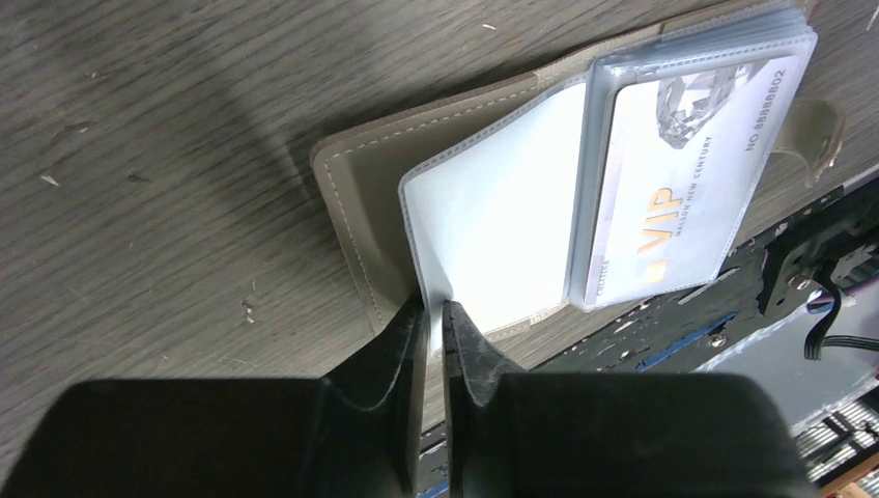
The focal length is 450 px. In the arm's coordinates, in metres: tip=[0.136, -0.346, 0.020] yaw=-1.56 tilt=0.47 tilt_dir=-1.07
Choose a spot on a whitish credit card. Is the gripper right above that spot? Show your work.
Whitish credit card: pixel (697, 121)
Where the gripper would land: (425, 295)
Offset right in the image ≈ 0.077 m
Offset up in the image ≈ 0.056 m
Image right, in the arm's axes = (cos(yaw), sin(yaw)) = (cos(-1.56), sin(-1.56)) = (0.011, -1.000)
Image up, in the arm's axes = (-sin(yaw), cos(yaw)) = (1.000, 0.011)
Move = offset right × image right + offset up × image up = 0.077 × (0.011, -1.000) + 0.056 × (1.000, 0.011) = (0.057, -0.076) m
Goal = tip + move = (0.136, -0.346) + (0.057, -0.076) = (0.193, -0.422) m
Distance to move = √(0.057² + (-0.076)²) = 0.095 m
Lined up (within 0.02 m)? 0.095 ≥ 0.02, so no
